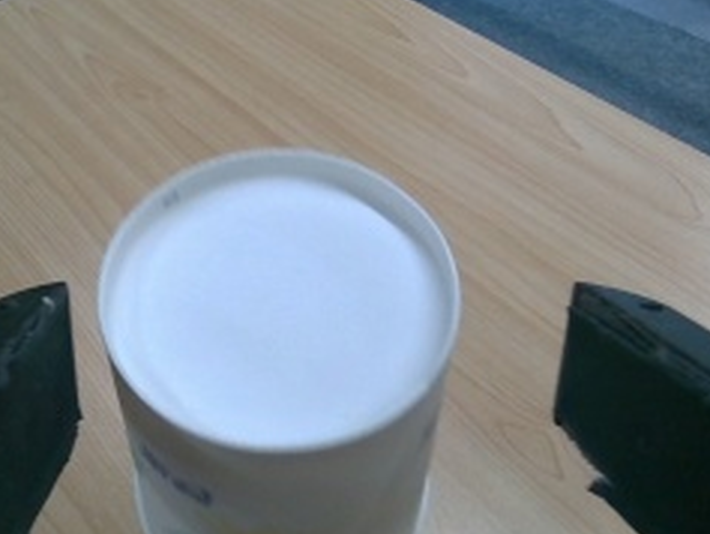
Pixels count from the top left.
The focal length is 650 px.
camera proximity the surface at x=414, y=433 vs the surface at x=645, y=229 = The surface at x=414, y=433.
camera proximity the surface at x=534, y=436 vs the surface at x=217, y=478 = The surface at x=217, y=478.
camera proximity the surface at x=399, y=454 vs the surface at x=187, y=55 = The surface at x=399, y=454.
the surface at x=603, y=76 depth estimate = 140 cm.
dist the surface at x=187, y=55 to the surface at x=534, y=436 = 31 cm.
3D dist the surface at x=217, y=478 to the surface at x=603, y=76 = 145 cm.
